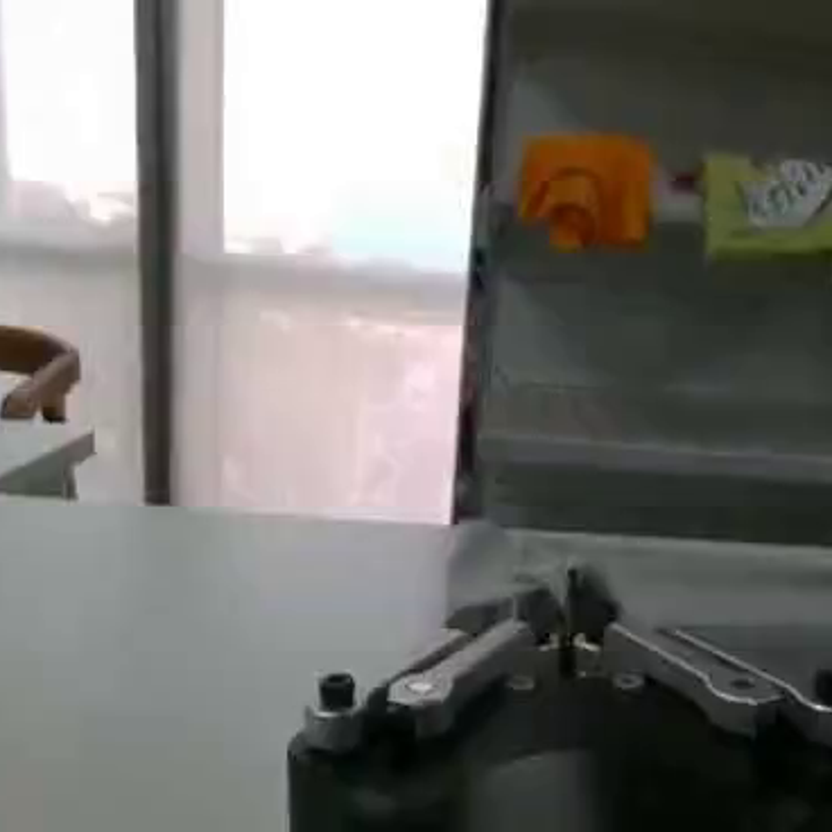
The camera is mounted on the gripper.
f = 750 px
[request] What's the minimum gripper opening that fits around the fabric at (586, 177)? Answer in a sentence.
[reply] The fabric at (586, 177) measures 7.0 inches across.
